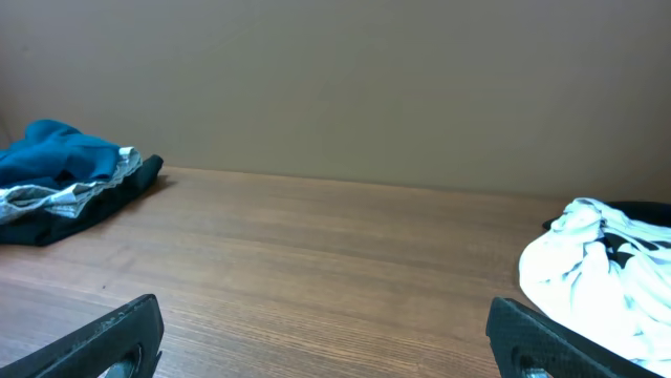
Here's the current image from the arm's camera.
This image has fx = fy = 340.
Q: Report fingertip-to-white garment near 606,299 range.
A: That's about 37.9 cm.
